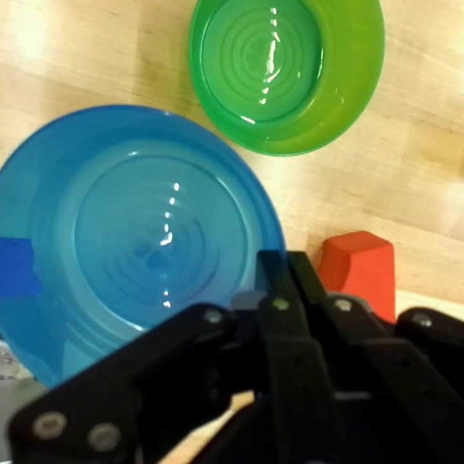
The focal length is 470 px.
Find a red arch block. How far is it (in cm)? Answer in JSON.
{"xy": [368, 273], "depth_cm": 33.4}
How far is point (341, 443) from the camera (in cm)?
7.2
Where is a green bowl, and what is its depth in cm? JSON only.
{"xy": [348, 77], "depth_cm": 30.1}
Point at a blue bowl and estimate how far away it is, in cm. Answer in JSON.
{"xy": [155, 219], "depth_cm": 19.9}
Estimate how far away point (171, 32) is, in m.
0.30
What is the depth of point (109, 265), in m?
0.20
